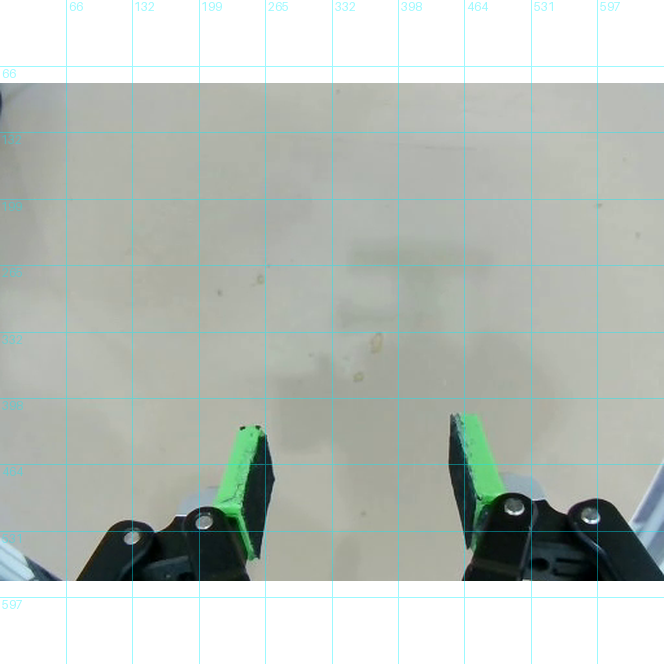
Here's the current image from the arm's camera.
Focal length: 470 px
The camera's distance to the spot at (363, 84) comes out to 25.4 centimetres.
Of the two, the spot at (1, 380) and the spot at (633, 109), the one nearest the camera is the spot at (633, 109).
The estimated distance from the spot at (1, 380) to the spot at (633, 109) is 48.3 centimetres.
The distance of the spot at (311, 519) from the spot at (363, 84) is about 26.9 centimetres.
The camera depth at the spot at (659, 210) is 24.6 centimetres.
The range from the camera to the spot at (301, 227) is 26.5 centimetres.
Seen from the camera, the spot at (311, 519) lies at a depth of 28.2 centimetres.
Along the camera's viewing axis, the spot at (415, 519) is 27.8 centimetres out.
